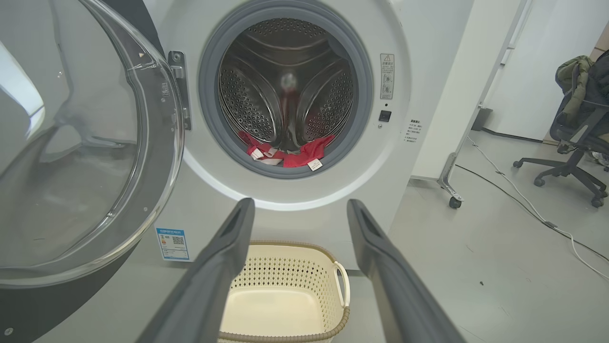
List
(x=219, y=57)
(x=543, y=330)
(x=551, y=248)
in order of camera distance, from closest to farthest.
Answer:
1. (x=219, y=57)
2. (x=543, y=330)
3. (x=551, y=248)

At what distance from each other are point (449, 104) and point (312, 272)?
1043 mm

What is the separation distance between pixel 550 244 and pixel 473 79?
832 mm

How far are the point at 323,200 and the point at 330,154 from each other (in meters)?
0.118

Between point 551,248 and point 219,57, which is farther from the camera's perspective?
point 551,248

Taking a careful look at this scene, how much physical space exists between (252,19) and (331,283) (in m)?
0.556

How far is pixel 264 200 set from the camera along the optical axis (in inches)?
22.33

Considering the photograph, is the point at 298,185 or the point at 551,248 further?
the point at 551,248

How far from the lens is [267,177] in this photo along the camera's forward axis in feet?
1.796

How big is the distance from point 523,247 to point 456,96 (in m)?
0.731

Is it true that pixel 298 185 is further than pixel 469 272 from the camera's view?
No

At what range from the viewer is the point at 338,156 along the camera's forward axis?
0.525 meters

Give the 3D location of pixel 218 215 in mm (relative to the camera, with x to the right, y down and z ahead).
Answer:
(-207, 75, 558)

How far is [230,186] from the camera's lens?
0.541 metres

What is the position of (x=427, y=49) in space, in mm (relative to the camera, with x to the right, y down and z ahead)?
(222, -243, 409)

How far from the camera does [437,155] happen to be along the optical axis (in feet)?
4.076

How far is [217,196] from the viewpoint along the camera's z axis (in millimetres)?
542

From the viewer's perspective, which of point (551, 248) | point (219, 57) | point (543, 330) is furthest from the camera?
point (551, 248)

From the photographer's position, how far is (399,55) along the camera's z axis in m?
0.423

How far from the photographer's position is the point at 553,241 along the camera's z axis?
1.036m

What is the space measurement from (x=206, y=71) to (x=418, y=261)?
33.60 inches

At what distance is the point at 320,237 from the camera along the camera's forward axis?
0.645m

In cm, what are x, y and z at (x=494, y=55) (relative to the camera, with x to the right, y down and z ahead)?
(84.9, -57.5, 99.8)
